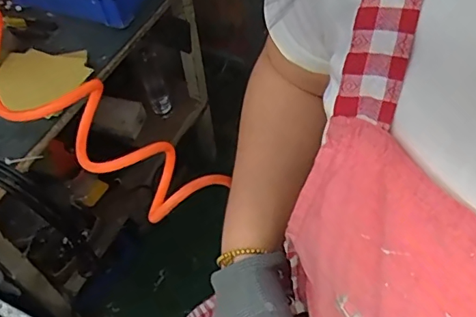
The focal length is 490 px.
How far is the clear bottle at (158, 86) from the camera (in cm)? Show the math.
Opposite edges: (142, 48), (166, 116)
Physical size ≈ 19.4 cm
Size in the image = √((166 - 142)² + (116 - 48)²) = 72 px
Distance = focal length × physical size / size in the image = 490 × 19.4 / 72 = 132.0 cm
